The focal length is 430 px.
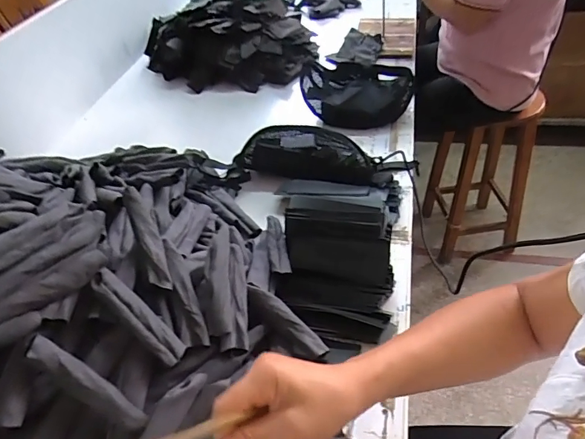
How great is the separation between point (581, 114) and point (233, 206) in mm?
1801

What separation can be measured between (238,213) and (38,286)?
375 mm

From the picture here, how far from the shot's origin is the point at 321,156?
34.07 inches

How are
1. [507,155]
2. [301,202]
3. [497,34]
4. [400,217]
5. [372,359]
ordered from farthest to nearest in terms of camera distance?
[507,155]
[497,34]
[400,217]
[301,202]
[372,359]

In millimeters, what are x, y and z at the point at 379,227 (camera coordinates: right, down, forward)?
(136, 12, 661)

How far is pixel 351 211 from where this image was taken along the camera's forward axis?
2.275 ft

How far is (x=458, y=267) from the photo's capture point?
1.774 m

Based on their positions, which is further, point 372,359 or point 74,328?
point 74,328

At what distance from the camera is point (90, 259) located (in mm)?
525

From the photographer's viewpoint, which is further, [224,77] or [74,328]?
[224,77]

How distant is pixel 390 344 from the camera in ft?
1.262

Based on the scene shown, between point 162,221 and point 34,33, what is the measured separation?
2.769 ft

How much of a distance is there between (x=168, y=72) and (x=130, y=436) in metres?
1.033

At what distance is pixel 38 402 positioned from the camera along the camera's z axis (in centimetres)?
49.3

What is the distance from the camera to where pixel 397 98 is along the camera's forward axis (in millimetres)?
1017

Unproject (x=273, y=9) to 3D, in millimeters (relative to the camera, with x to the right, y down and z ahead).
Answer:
(-55, -622, 1282)

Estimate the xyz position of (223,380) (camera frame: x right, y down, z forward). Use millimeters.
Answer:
(-83, 196, 528)

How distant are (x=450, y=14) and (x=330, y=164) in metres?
0.587

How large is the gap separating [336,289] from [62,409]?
36.9cm

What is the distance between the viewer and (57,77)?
1.266 meters

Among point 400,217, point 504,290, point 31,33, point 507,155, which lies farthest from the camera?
point 507,155

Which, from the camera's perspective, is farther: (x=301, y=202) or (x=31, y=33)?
(x=31, y=33)

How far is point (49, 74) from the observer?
1251mm
